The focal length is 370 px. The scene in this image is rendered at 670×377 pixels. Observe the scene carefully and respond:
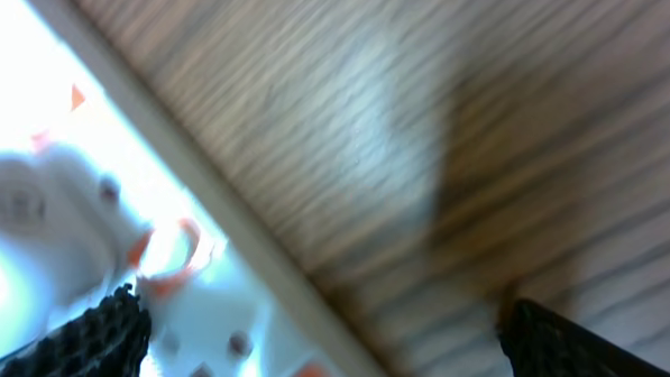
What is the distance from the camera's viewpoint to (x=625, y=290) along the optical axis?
0.302 ft

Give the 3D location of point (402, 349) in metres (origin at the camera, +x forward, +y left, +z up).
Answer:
(0.111, -0.020, -0.049)

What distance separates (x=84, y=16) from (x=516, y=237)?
0.151 metres

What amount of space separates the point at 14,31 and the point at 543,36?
142mm

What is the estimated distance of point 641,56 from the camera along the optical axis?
0.083 m

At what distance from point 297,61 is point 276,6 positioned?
0.017m

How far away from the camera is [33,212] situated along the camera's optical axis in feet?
0.264

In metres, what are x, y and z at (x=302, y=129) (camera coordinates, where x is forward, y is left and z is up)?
(0.107, 0.010, 0.017)

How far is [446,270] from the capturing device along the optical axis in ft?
0.338

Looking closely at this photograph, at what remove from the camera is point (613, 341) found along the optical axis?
9.5 centimetres

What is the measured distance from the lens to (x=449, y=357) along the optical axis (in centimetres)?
10.7

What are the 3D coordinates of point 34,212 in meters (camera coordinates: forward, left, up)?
(0.081, 0.067, -0.005)

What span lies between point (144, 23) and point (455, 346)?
138 millimetres

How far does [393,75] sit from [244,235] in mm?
62

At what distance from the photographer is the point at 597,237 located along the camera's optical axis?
3.61 inches

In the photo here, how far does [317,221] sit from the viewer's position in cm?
11.1

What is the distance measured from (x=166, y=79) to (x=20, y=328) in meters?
0.077

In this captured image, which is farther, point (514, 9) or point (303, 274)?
point (303, 274)

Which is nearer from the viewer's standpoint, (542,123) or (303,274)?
(542,123)

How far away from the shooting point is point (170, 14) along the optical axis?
4.40 inches

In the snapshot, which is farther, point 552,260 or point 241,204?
point 241,204
